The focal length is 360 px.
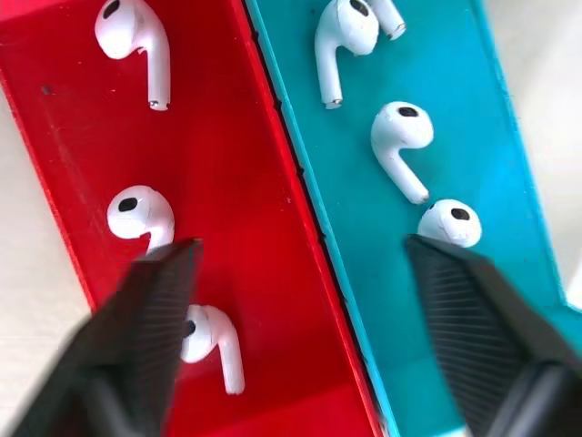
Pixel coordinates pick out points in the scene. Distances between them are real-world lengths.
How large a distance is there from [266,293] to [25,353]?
10.7cm

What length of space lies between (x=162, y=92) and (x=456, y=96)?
0.360 ft

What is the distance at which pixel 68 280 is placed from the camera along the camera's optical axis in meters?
0.147

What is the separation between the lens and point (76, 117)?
0.439ft

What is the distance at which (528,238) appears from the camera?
144 millimetres

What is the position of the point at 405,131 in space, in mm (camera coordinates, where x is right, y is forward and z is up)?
(40, 119, 28)

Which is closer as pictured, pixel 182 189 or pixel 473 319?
pixel 473 319

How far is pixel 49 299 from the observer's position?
5.82 inches

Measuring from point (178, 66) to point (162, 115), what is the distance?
0.018 metres

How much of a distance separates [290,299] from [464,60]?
0.374 feet

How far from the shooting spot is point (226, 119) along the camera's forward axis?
131mm

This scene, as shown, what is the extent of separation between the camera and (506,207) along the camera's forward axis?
5.61 inches

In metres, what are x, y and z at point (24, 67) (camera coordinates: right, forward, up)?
(-0.097, 0.132, 0.055)

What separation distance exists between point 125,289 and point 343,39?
4.02 inches

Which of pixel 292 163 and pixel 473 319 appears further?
pixel 292 163

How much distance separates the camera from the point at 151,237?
13.3 cm

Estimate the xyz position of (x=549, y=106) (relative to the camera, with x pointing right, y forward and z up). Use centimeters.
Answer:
(10.8, 14.5, 4.5)

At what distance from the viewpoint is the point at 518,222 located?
14.3 cm

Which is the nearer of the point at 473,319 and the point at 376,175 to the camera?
the point at 473,319

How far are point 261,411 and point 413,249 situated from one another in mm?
93

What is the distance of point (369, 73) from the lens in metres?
0.134
